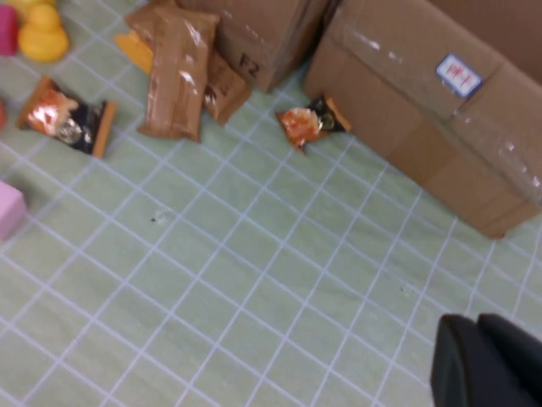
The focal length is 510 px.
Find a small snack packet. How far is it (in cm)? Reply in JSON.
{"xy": [53, 112], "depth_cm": 48.3}
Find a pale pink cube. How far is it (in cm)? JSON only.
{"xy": [12, 199], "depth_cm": 42.5}
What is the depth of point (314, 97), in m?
0.59
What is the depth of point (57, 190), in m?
0.47
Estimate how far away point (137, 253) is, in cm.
46.8
